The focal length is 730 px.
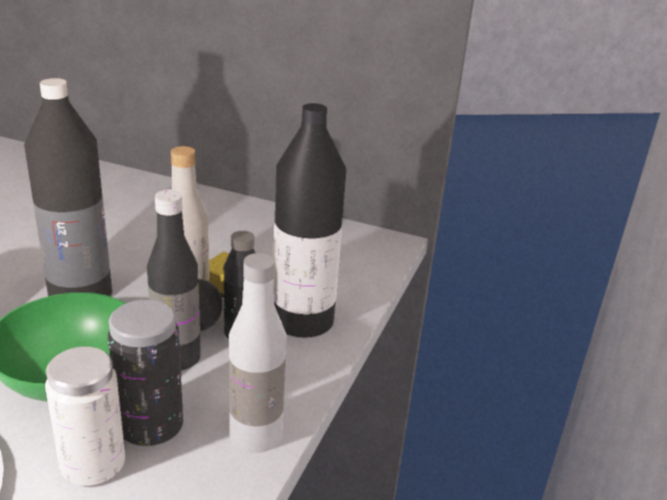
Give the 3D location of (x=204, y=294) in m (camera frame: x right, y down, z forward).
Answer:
(-0.168, 0.058, 0.957)

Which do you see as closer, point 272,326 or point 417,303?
point 272,326

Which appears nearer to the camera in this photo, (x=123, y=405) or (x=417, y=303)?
(x=123, y=405)

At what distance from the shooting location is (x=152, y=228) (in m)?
1.226

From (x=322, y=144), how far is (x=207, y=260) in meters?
0.254

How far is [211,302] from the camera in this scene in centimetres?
95.9

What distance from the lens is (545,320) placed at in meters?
2.496

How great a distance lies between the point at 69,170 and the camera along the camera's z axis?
91.0 cm

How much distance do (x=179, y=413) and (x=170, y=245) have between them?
0.189 metres

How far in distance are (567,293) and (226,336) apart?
1937mm

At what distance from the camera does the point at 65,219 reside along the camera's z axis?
3.084 ft

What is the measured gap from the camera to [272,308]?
74.2 cm

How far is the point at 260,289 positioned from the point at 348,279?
421 mm

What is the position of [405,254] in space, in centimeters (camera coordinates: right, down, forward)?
(11.9, 0.8, 120.7)

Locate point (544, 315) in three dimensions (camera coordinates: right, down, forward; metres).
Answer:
(0.723, 0.223, 2.522)

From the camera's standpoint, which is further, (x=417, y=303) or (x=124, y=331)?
(x=417, y=303)

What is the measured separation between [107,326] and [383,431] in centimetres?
73.5

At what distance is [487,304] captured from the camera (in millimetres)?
2554

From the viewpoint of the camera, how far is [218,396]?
0.886 metres

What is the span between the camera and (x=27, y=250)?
1.141 meters

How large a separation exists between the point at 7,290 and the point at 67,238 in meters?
0.167
